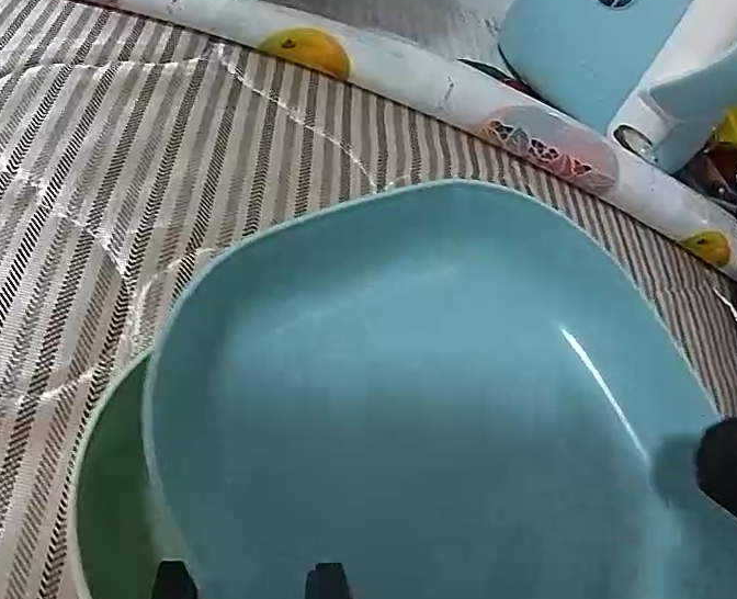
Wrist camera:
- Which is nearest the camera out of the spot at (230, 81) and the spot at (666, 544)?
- The spot at (666, 544) is the nearer one.
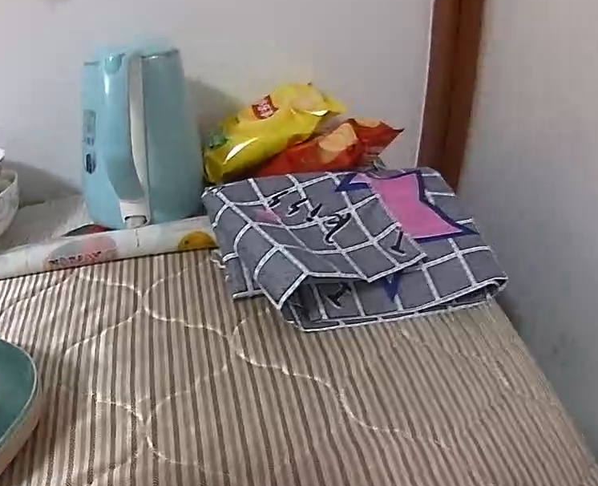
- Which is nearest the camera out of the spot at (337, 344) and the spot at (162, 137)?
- The spot at (337, 344) is the nearer one.
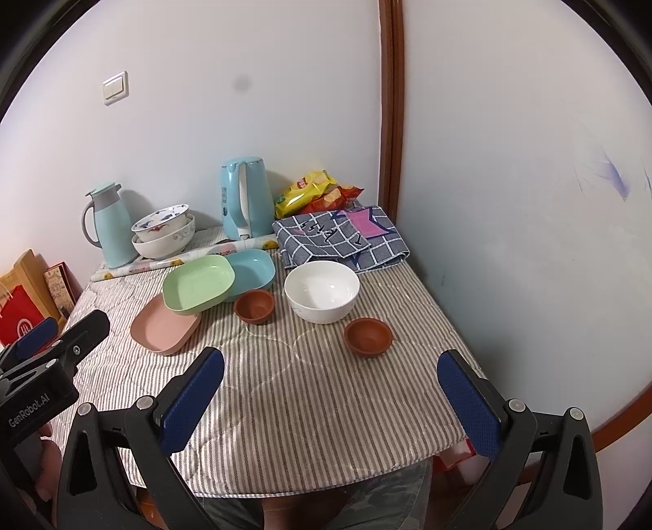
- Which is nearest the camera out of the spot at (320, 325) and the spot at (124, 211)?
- The spot at (320, 325) is the nearer one.
